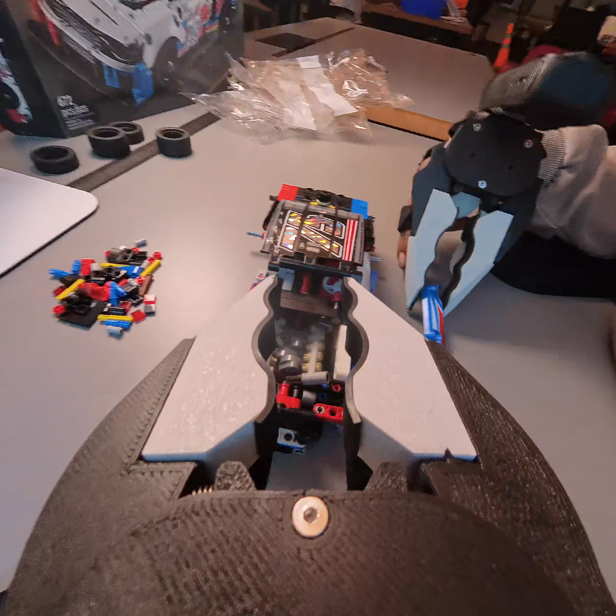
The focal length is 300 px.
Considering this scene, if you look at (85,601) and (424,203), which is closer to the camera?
(85,601)

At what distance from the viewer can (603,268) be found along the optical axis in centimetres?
34.6

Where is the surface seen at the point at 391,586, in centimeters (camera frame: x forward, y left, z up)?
(4.3, -1.2, -3.9)

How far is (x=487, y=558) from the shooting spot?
4.5 cm

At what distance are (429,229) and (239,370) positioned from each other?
224 millimetres

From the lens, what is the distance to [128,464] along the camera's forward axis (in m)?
0.06

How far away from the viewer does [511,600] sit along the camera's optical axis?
41 millimetres

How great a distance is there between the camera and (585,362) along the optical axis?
27.0cm

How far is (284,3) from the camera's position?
1.18 metres

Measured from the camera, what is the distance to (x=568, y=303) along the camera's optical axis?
323 millimetres

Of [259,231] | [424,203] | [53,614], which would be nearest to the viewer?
[53,614]

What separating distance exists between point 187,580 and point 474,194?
0.29m

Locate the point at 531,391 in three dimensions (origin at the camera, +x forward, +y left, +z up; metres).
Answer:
(0.241, -0.179, -0.067)

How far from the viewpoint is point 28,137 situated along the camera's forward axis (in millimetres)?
391

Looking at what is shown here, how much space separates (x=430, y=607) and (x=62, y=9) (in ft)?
1.82

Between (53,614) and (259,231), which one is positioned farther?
(259,231)

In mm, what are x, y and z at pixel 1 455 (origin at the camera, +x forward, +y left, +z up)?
(168, 166, -79)

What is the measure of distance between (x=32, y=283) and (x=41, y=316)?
0.04 m

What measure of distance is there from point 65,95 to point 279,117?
28.1 cm

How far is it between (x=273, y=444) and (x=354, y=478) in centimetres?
5.3

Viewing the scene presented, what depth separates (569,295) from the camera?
1.078ft

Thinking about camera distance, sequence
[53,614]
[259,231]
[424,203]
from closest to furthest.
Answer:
1. [53,614]
2. [424,203]
3. [259,231]

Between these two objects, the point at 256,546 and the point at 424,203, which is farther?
the point at 424,203
